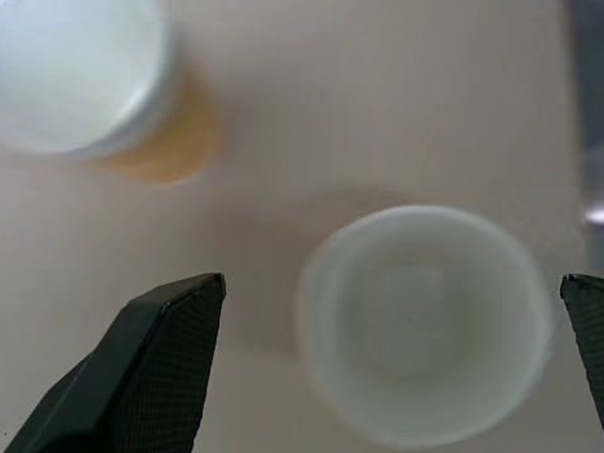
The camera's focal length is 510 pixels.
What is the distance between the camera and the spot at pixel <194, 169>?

I'd say 25.4 centimetres.

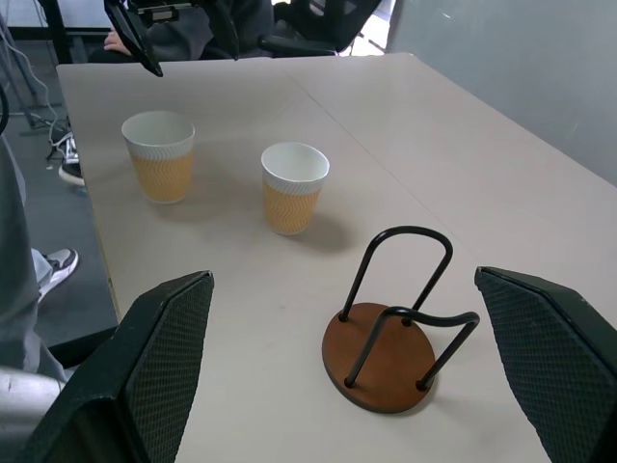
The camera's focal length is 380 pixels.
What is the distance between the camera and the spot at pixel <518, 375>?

I'd say 8.5 centimetres.

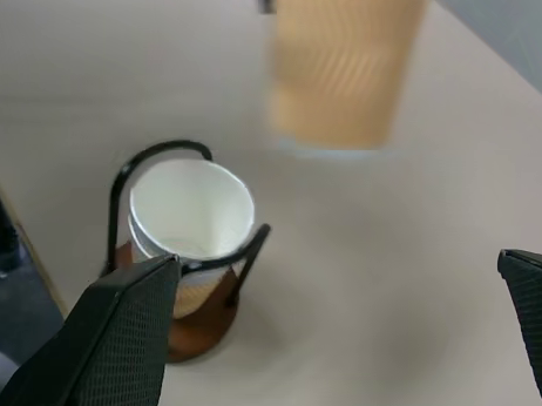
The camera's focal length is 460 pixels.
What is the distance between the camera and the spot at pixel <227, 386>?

I'd say 32.8 centimetres.

